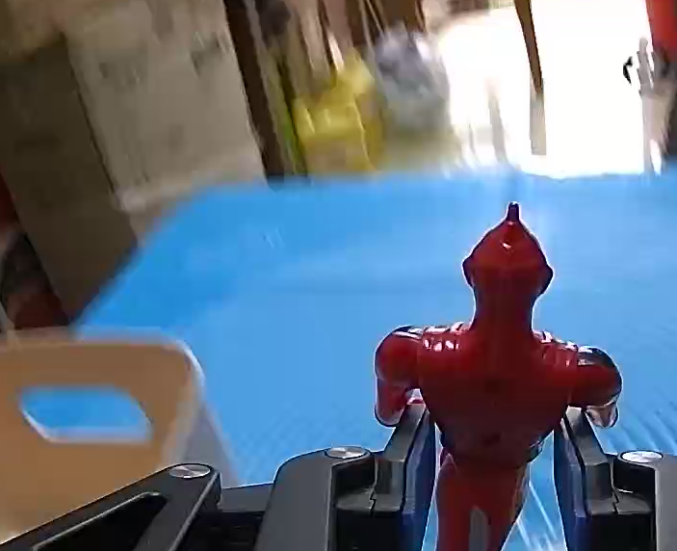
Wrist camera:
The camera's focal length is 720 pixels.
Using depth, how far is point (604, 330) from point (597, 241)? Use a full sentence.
Point (604, 330) and point (597, 241) are 96mm apart.

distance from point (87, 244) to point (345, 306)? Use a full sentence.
From point (87, 244) to point (345, 306) it is 683mm.

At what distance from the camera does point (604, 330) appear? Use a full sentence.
Measured from the camera, point (604, 330) is 395mm away.

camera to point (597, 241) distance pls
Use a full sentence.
Measured from the camera, point (597, 241) is 469mm away.

